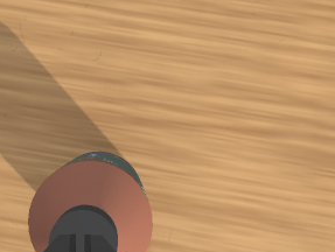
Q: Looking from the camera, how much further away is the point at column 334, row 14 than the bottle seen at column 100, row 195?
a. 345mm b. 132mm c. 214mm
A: b
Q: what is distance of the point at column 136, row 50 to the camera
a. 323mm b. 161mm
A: a
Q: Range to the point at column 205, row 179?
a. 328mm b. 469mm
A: a
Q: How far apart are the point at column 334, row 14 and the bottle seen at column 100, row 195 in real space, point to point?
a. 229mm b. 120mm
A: a
